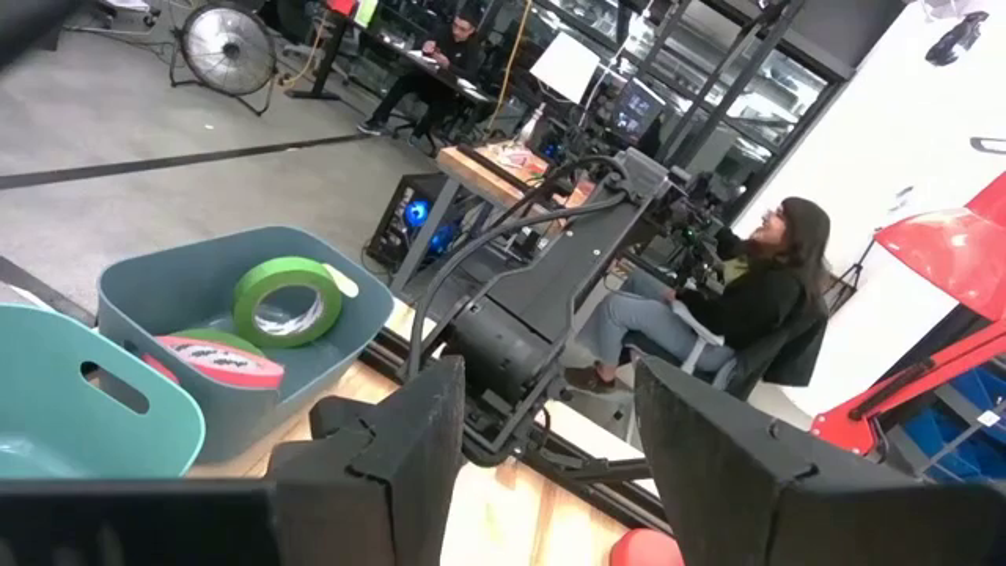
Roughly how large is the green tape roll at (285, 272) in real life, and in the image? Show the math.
Physical size ≈ 11.5 cm
Opposite edges: (234, 301), (340, 301)
Size in the image = 340 - 234 = 106 px
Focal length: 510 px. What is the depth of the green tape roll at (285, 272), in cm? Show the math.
Distance = focal length × physical size / size in the image = 510 × 11.5 / 106 = 55.3 cm
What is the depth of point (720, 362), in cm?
197.3
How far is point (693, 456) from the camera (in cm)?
7.9
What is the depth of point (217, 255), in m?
0.55
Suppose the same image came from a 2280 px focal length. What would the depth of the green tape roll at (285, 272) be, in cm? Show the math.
Distance = focal length × physical size / size in the image = 2280 × 11.5 / 106 = 247.4 cm
